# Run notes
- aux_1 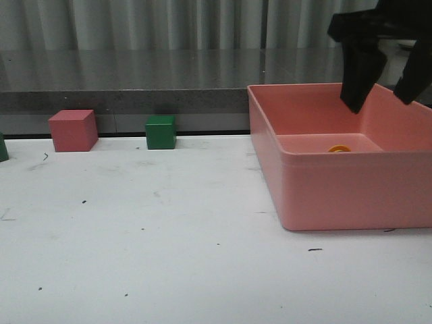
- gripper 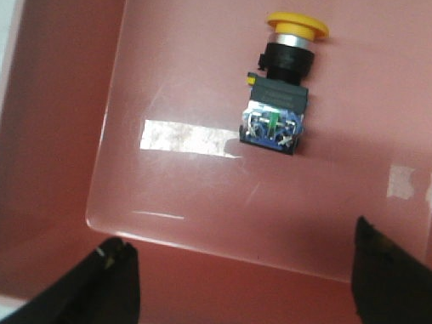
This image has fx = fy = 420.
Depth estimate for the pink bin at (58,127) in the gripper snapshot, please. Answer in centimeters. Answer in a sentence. The depth is 23.3 centimeters.
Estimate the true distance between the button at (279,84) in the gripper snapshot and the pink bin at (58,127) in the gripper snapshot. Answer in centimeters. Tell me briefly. 12.5 centimeters
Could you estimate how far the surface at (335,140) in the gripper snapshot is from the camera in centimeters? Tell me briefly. Somewhere near 26.8 centimeters.
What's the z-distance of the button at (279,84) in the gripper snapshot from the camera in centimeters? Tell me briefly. About 24.0 centimeters from the camera.
